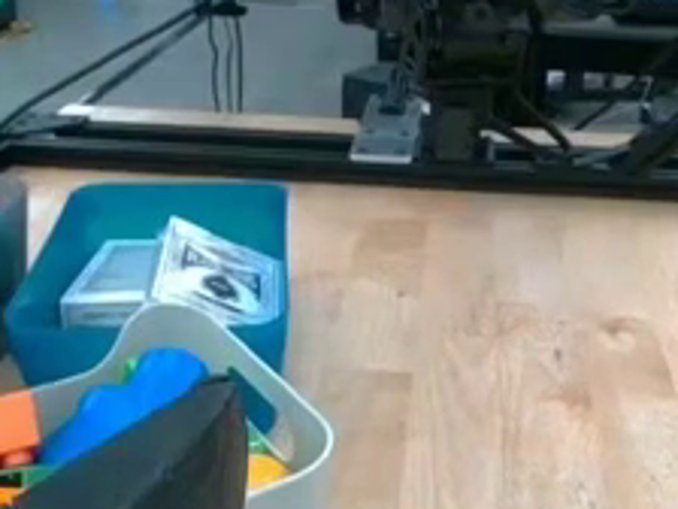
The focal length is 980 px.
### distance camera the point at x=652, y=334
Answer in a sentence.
That's 56.9cm.

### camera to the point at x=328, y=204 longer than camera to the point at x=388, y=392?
Yes

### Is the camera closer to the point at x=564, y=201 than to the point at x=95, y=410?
No

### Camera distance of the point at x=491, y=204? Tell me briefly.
75.6cm.

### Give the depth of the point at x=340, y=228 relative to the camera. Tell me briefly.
70.7cm from the camera.

